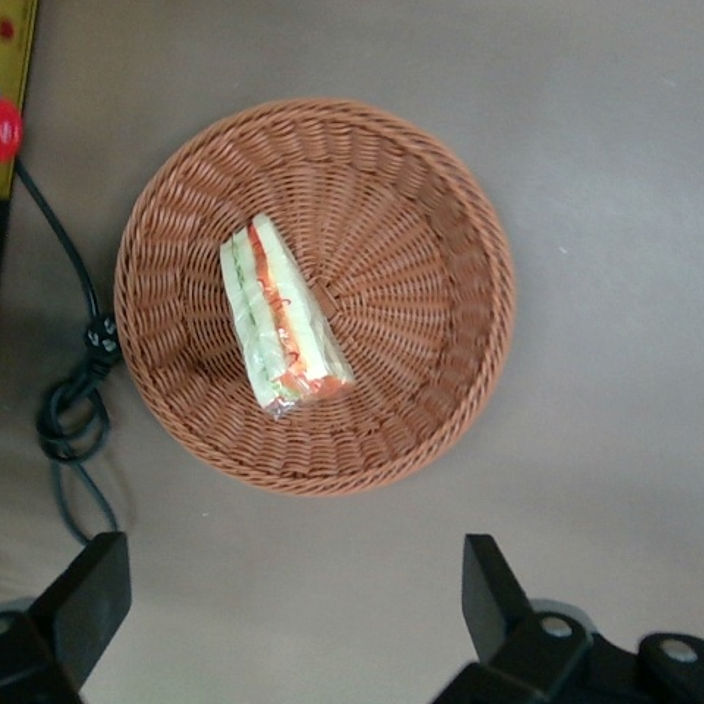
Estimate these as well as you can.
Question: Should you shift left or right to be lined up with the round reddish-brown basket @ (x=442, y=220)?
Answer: right

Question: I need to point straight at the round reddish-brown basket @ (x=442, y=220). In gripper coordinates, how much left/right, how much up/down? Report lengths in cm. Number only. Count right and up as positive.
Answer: (8.9, 11.1)

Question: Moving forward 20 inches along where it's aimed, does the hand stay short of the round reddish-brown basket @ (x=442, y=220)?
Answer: no

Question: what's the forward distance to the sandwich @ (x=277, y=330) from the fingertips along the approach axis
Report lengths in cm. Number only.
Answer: 21.9

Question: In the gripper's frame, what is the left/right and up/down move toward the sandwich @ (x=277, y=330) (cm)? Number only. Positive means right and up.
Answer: (-2.9, 3.6)

